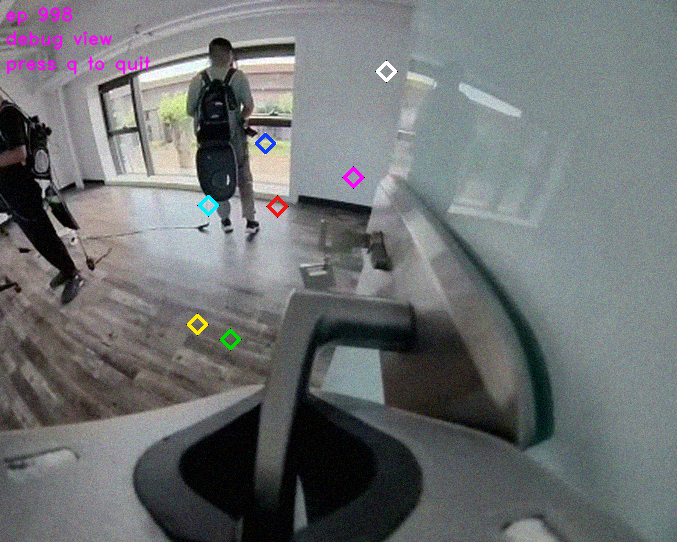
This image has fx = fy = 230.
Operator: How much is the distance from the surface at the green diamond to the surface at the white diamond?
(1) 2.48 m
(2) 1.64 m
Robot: (1)
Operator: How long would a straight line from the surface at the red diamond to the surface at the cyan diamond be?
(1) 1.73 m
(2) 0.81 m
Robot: (2)
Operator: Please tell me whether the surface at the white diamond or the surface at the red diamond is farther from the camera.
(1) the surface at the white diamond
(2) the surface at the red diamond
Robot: (2)
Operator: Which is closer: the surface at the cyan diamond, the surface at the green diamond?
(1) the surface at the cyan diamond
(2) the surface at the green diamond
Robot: (2)
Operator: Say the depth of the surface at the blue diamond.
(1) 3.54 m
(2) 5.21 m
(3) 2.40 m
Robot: (3)
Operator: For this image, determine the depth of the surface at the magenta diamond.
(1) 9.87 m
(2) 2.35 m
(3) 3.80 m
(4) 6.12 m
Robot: (2)
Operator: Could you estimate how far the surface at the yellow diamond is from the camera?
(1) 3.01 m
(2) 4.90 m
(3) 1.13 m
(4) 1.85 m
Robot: (3)
